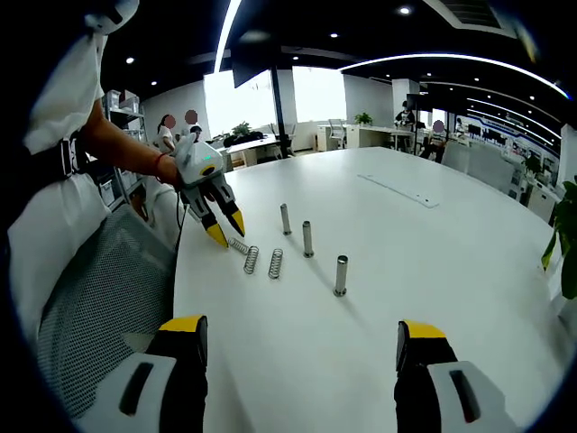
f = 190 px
Pixel <286, 152> closer than pixel <157, 264>? Yes or no?
no
Guess how far pixel <255, 388> is from the lens. A rough figure will do. Answer in a sentence.
Its depth is about 5 inches.
Camera-to-pixel <195, 141> range? A rough figure will do. Tell me briefly.
10 inches, roughly.
please estimate depth for pixel <284, 243>
A rough figure will do. Tell me briefly.
Roughly 13 inches from the viewpoint.
depth of pixel <279, 309>
A rough figure will do. Answer in a sentence.
I'd say 9 inches.
How far is pixel <279, 309> from pixel <286, 152>? A rough figure will do. Tell me briefly.
Close to 41 inches.
